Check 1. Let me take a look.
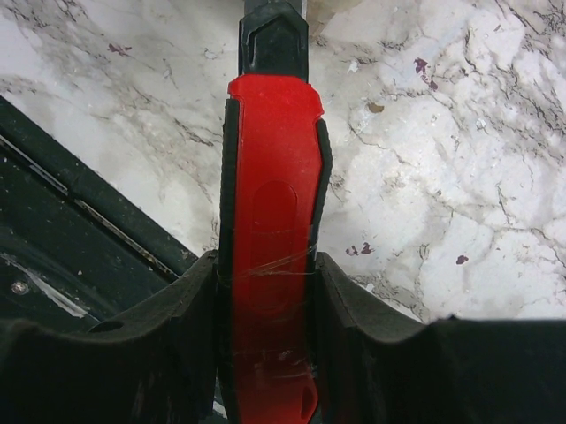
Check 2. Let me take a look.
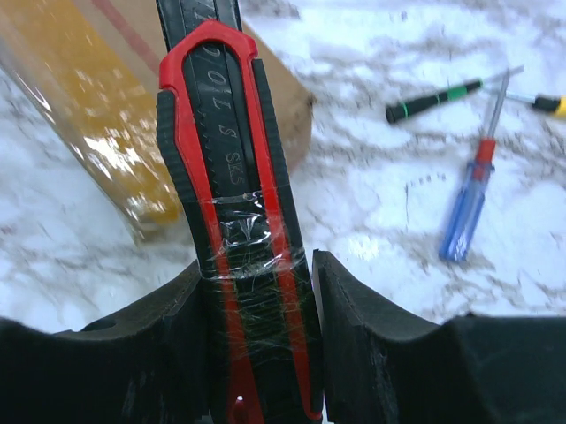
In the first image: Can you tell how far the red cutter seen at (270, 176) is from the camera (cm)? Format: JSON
{"result_cm": 9.9}

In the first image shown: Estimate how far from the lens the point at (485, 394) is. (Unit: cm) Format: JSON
{"result_cm": 2.9}

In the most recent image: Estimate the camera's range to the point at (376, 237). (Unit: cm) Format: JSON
{"result_cm": 32.5}

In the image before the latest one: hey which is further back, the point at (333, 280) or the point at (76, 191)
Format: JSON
{"result": "point at (76, 191)"}

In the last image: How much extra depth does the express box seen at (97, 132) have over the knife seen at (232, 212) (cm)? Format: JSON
{"result_cm": 9.3}

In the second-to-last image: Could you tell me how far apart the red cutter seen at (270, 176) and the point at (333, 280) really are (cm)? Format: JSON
{"result_cm": 3.6}

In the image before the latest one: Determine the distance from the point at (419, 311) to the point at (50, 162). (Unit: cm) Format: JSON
{"result_cm": 30.4}

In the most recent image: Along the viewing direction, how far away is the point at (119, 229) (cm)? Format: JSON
{"result_cm": 32.5}

